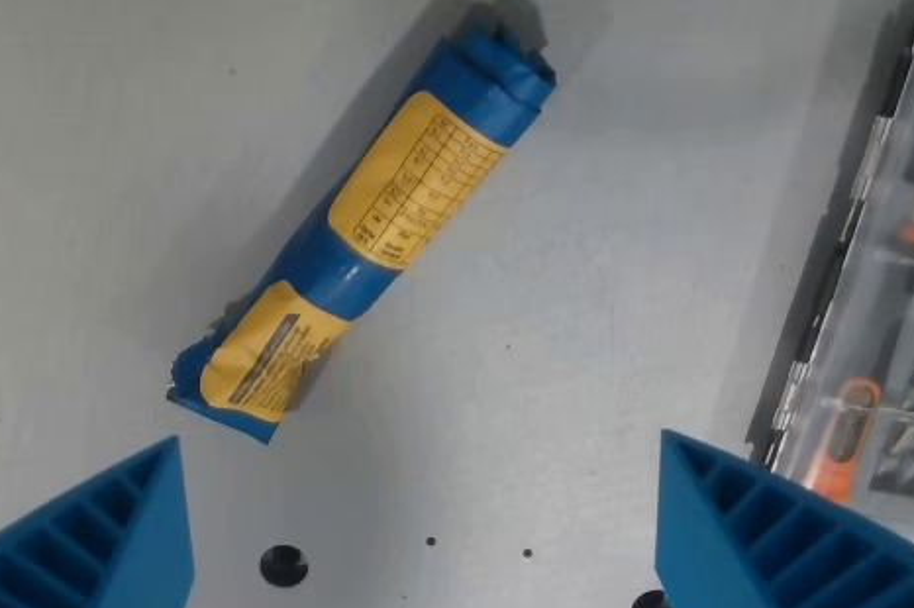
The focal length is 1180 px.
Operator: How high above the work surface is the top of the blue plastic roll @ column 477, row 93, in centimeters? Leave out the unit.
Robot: 3.5
